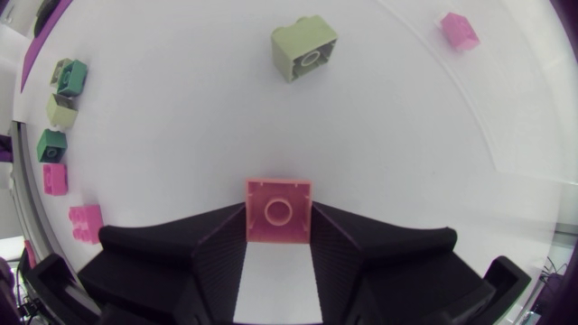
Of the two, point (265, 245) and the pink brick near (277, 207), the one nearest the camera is the pink brick near (277, 207).
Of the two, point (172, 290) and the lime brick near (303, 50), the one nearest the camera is point (172, 290).
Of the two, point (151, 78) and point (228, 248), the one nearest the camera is point (228, 248).
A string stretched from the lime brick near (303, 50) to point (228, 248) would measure 9.6 centimetres.
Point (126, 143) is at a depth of 12.2 centimetres.
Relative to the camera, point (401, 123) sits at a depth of 12.1 centimetres.
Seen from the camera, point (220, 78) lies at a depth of 12.5 centimetres.
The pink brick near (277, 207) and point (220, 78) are 8.8 centimetres apart.
